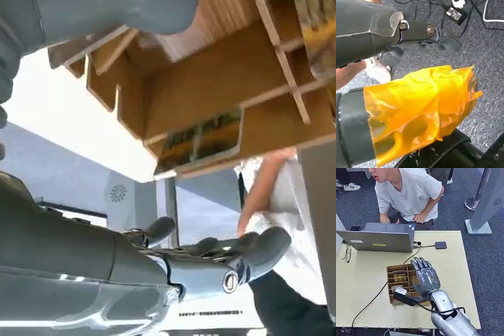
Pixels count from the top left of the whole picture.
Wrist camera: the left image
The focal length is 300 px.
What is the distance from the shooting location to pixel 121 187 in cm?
158.7

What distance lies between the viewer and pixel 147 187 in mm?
1604

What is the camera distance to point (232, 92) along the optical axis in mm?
172

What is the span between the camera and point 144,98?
8.54 inches

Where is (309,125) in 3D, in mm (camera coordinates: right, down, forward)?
(81, -24, 165)

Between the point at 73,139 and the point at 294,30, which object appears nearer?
the point at 294,30

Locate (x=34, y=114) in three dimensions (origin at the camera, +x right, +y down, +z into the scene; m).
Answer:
(-0.162, -0.066, 0.398)

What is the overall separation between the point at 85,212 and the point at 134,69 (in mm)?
3645

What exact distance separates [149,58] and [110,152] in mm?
321

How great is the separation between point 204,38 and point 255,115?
0.195 ft

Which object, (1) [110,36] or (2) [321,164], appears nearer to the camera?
(1) [110,36]

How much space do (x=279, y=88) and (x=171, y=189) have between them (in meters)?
2.050

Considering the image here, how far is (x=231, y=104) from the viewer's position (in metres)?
0.169

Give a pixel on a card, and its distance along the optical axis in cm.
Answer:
(200, 139), 17.0 cm

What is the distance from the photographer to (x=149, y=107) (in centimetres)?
21.0

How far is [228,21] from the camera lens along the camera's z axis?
7.12 inches

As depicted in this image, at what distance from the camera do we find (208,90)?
0.184m

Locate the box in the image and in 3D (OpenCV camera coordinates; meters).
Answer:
(207,92), at (0.024, -0.046, 0.184)

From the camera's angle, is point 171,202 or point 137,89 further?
point 171,202
